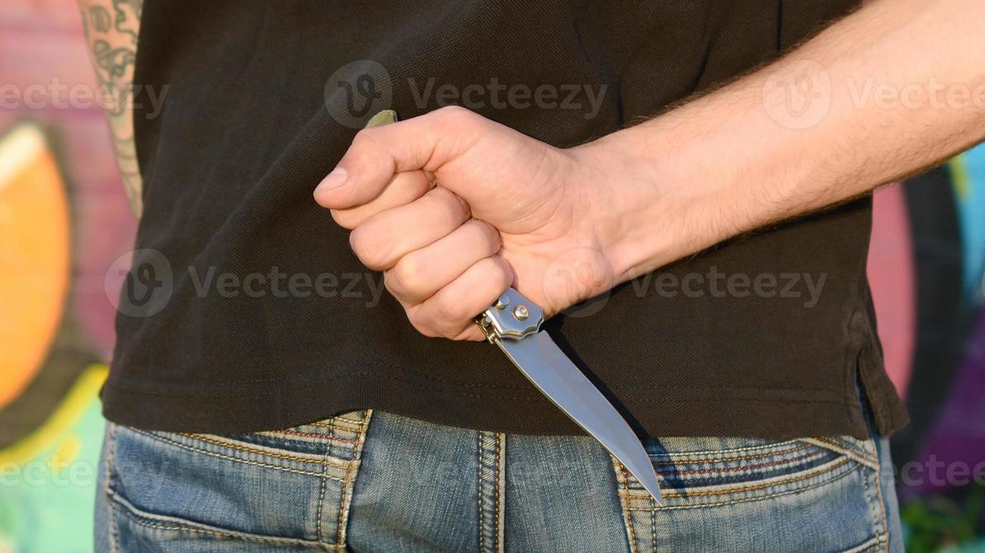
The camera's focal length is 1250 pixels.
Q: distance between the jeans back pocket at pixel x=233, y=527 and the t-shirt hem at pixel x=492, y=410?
Approximately 15.1 centimetres.
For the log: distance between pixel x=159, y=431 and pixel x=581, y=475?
Approximately 23.4 centimetres.
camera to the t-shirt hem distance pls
Approximately 64.9 centimetres.
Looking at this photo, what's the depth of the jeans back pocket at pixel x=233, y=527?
Approximately 66.3 centimetres.
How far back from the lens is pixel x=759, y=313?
Approximately 66.0 centimetres.
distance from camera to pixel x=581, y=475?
Approximately 64.6 centimetres.
